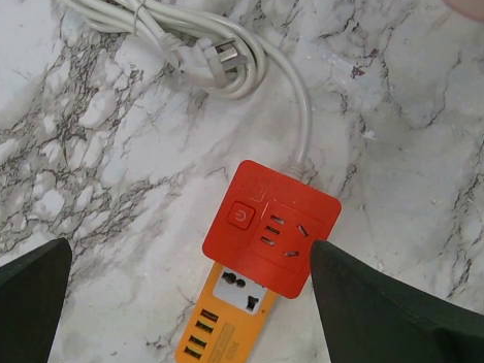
Counting pixel rows from the top of the image, which of the red cube socket or the orange USB block located at (x=232, y=306) has the lower row index? Answer: the red cube socket
Gripper shoves the red cube socket sideways, camera view: which way does it go, left or right? Answer: right
